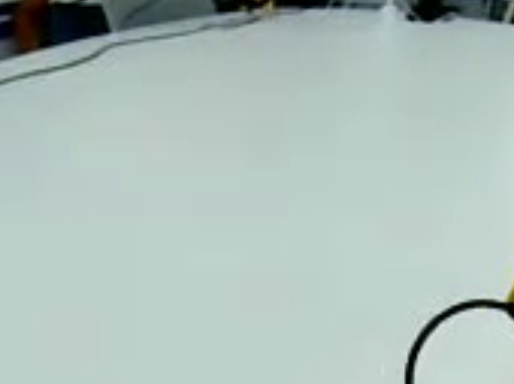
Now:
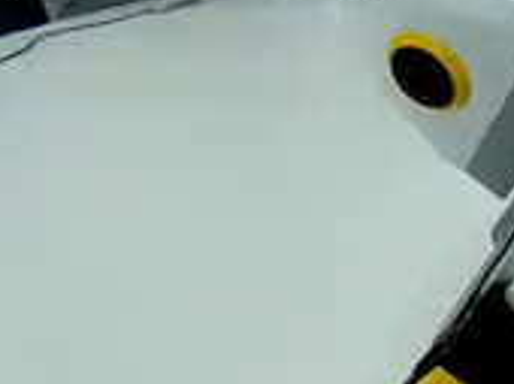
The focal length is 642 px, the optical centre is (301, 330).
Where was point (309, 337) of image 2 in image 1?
[367, 309]
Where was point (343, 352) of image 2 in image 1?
[396, 322]
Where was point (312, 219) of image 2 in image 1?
[370, 215]
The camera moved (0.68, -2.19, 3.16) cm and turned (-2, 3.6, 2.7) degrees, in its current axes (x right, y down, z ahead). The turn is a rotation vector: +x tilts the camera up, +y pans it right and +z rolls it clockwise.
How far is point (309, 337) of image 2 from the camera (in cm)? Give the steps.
Same point in image 1: (367, 309)
Lens distortion: small
With the camera's turn undone = (367, 309) rotated by (2, -3.6, -2.7) degrees = (325, 285)
Shift in y = 285 - 337 = -52 px
Pixels from centre = 285 - 330 = -45 px
Depth = (focal length * move down - pixels from centre * move ahead) / shift = (642 * (-2.19) - (-45) * 3.16) / (-52) = (-1405.98 - (-142.2)) / (-52) = -1263.78 / (-52) = 24.3 cm
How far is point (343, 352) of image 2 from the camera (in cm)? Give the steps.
Same point in image 1: (396, 322)
Lens distortion: small
With the camera's turn undone = (396, 322) rotated by (2, -3.6, -2.7) degrees = (354, 296)
Shift in y = 296 - 352 = -56 px
Pixels from centre = 296 - 330 = -34 px
Depth = (focal length * move down - pixels from centre * move ahead) / shift = (642 * (-2.19) - (-34) * 3.16) / (-56) = (-1405.98 - (-107.44)) / (-56) = -1298.54 / (-56) = 23.2 cm
